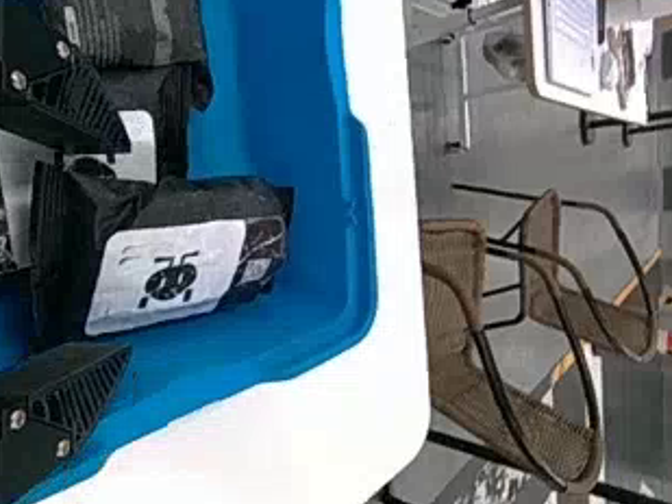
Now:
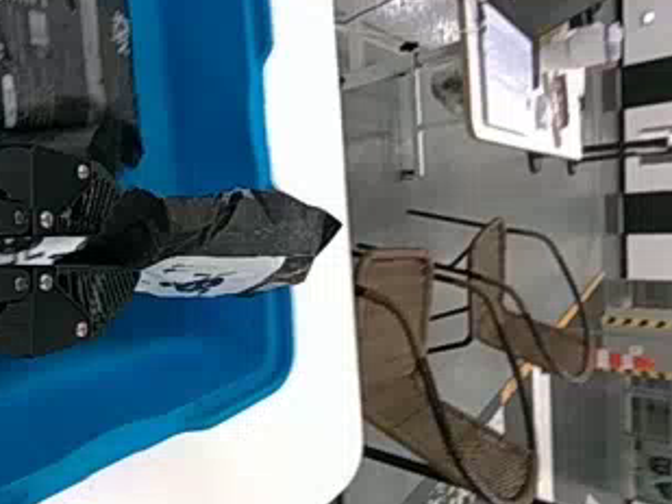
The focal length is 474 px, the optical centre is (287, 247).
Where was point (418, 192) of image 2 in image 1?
[464, 165]
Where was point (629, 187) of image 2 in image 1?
out of view
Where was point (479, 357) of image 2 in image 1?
[530, 336]
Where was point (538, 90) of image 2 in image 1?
[602, 46]
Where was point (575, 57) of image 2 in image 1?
[645, 9]
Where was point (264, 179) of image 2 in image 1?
[342, 112]
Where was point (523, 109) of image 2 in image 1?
[587, 67]
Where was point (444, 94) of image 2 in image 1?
[497, 56]
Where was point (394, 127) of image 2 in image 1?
[439, 98]
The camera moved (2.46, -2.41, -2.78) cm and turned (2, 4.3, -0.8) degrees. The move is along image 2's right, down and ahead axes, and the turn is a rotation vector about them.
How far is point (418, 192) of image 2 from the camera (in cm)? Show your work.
In image 1: (464, 165)
Lens distortion: small
With the camera's turn undone = (464, 165) rotated by (-2, -4.3, 0.8) degrees = (425, 186)
Shift in x = 425 - 418 = 7 px, too small to triangulate
Depth by eye: about 230.8 cm
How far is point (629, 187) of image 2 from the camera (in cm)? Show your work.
In image 1: out of view, so can't triangulate
Depth by eye: about 819.0 cm
